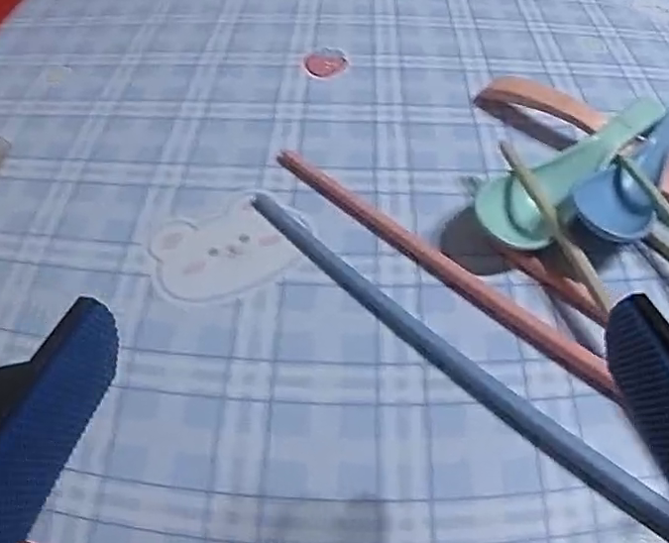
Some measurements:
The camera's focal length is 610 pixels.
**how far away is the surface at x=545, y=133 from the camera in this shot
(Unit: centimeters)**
Looking through the camera, the surface at x=545, y=133 is about 29.0 cm away.

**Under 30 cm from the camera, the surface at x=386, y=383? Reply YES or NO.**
YES

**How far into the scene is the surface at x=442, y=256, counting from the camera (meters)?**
Along the camera's viewing axis, the surface at x=442, y=256 is 0.236 m out.

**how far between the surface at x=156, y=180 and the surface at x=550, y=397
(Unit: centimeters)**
Between the surface at x=156, y=180 and the surface at x=550, y=397, the distance is 19.0 cm.

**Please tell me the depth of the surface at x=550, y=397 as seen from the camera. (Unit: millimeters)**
Looking through the camera, the surface at x=550, y=397 is about 201 mm away.

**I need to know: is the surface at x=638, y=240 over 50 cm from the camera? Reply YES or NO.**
NO

